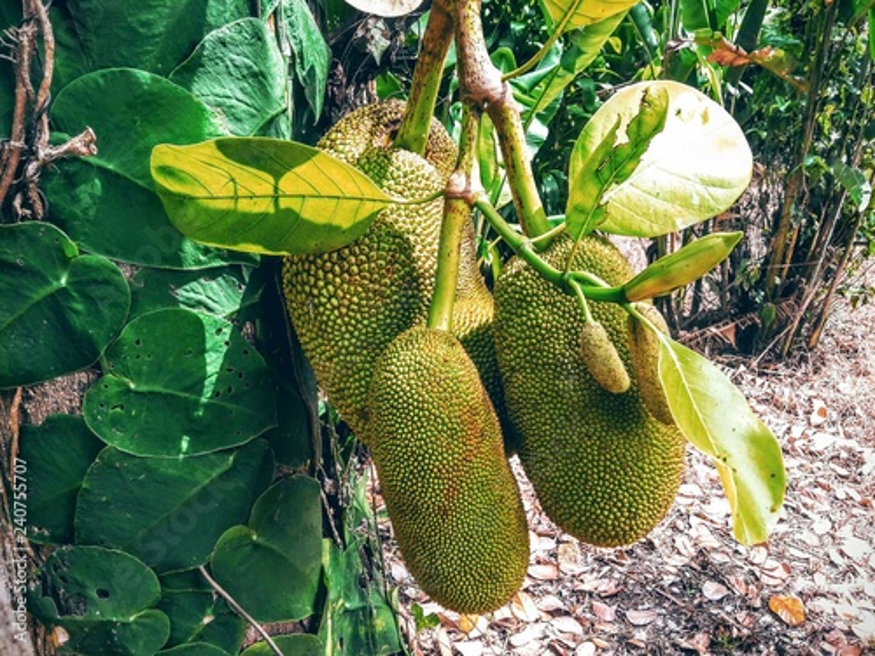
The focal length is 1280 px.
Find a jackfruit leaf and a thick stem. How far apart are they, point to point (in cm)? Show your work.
Jackfruit leaf: at (265, 195), depth: about 94.4 cm
Thick stem: at (454, 226), depth: about 102.1 cm
Offset in the image plane: about 14.1 cm
Depth offset = 102.1 - 94.4 = 7.7 cm
Straight-line distance = sqrt(offset in the image plane^2 + depth offset^2) = sqrt(14.1^2 + 7.7^2) = 16.1 cm
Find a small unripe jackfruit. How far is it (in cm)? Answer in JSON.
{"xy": [576, 411], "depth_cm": 102.1}
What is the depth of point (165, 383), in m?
1.000
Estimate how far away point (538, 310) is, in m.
1.028
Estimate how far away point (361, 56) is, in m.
1.145
